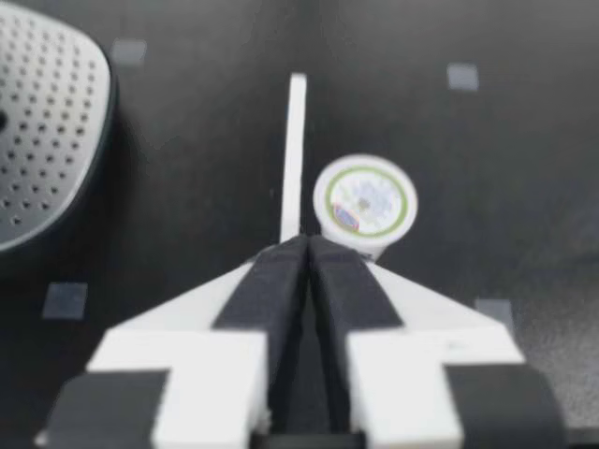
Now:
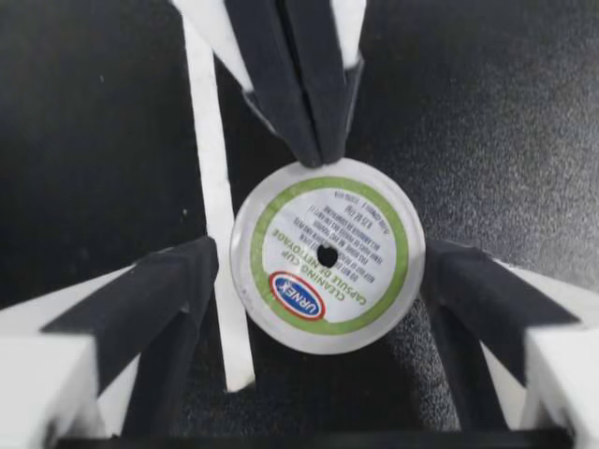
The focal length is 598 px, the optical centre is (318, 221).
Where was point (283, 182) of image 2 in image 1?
[344, 158]
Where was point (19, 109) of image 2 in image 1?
[188, 120]
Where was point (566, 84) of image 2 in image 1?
[490, 169]
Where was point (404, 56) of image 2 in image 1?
[406, 139]
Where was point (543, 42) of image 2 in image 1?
[480, 147]
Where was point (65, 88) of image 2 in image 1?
[217, 115]
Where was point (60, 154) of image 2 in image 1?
[206, 146]
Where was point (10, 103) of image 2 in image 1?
[184, 116]
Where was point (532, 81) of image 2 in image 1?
[472, 164]
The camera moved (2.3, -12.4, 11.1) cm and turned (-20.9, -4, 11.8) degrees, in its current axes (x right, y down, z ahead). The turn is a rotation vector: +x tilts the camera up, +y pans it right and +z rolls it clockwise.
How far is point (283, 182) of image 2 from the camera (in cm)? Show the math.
Match in image 1: (344, 158)
Lens distortion: small
Corrected for the turn = (344, 158) rotated by (20.9, 4, -11.8) degrees = (352, -91)
Parallax in y = -91 - 182 = -273 px
Pixels from centre = -91 - 221 = -312 px
Depth = (focal length * move down - pixels from centre * move ahead) / parallax = (598 * (-12.4) - (-312) * 11.1) / (-273) = (-7415.2 - (-3463.2)) / (-273) = -3952 / (-273) = 14.5 cm
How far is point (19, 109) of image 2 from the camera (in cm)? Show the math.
Match in image 1: (188, 120)
Lens distortion: small
Corrected for the turn = (188, 120) rotated by (20.9, 4, -11.8) degrees = (173, -96)
Parallax in y = -96 - 109 = -205 px
Pixels from centre = -96 - 221 = -317 px
Depth = (focal length * move down - pixels from centre * move ahead) / parallax = (598 * (-12.4) - (-317) * 11.1) / (-205) = (-7415.2 - (-3518.7)) / (-205) = -3896.5 / (-205) = 19.0 cm
